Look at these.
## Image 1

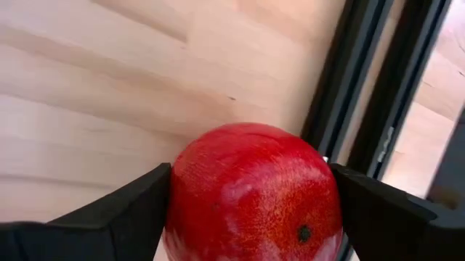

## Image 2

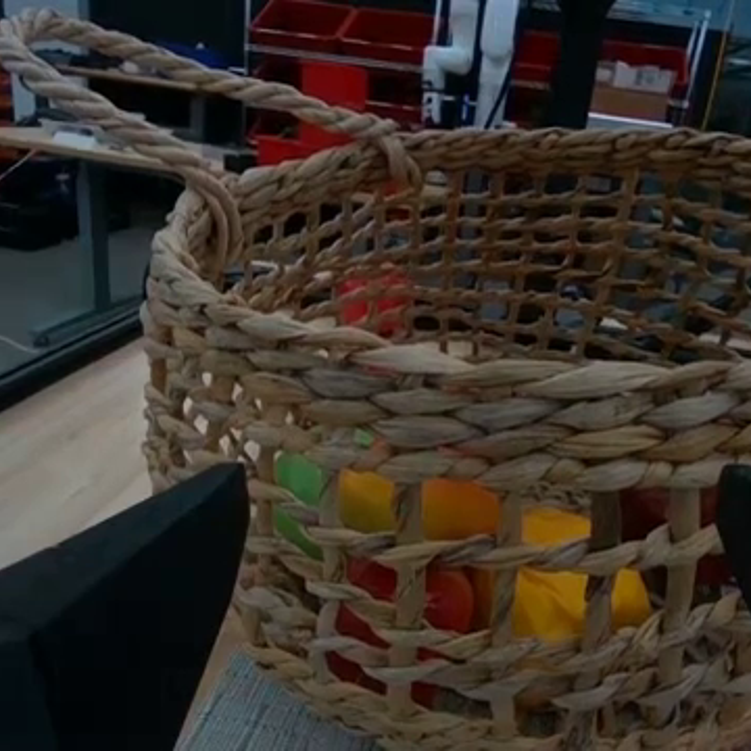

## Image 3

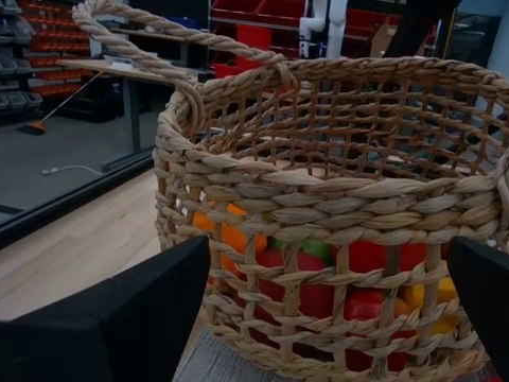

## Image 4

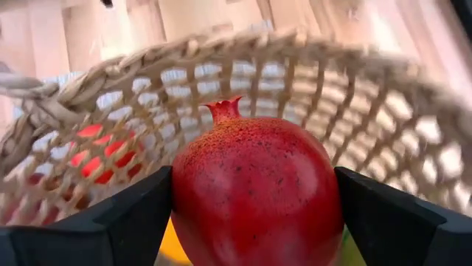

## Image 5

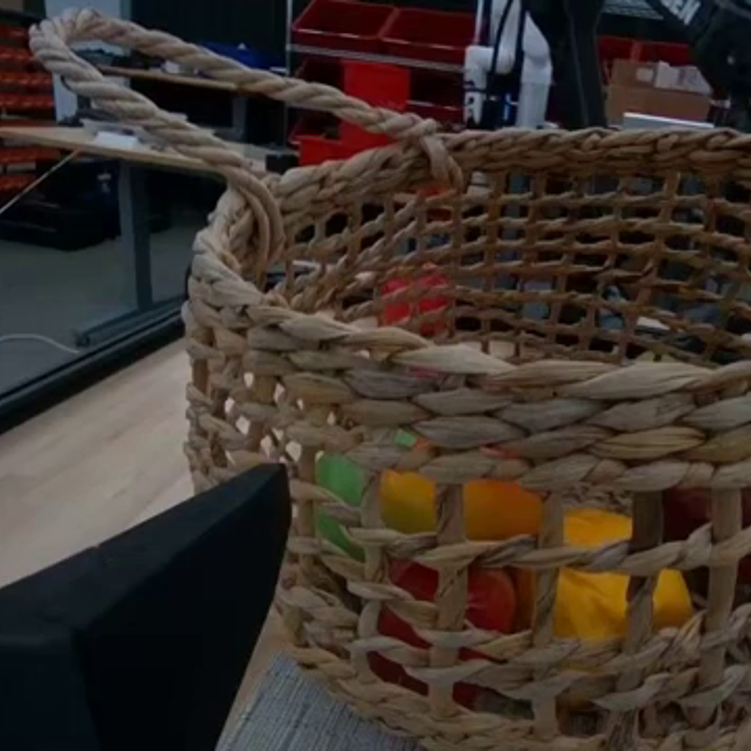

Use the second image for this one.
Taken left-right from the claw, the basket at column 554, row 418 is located 0.015 m right.
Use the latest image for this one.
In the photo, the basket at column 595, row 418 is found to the right of the gripper.
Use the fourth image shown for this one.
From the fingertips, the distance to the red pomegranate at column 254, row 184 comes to 0.028 m.
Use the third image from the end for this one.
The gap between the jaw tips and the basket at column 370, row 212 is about 0.047 m.
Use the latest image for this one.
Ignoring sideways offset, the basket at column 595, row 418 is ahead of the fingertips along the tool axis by 0.036 m.
